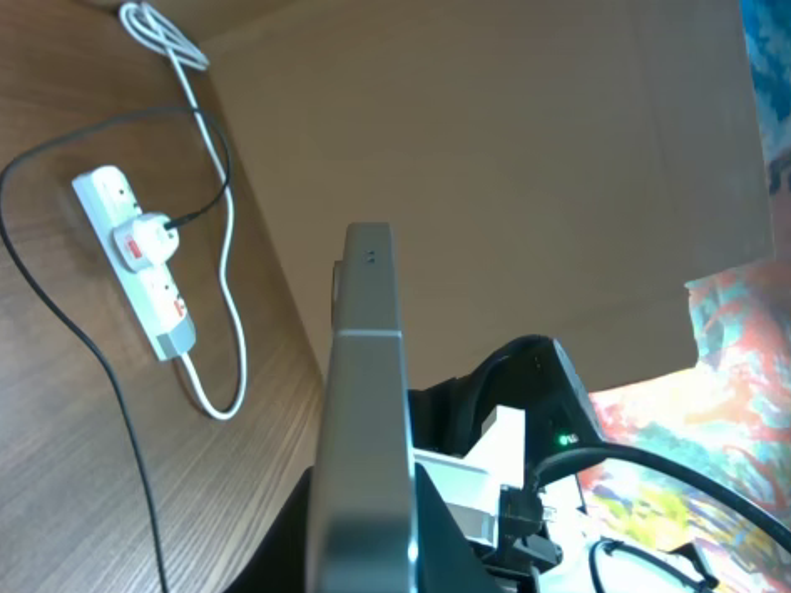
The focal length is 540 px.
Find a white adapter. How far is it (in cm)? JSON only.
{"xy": [139, 244], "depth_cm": 51.2}
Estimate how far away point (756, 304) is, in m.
2.060
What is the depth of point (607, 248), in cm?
87.7
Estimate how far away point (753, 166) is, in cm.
79.9
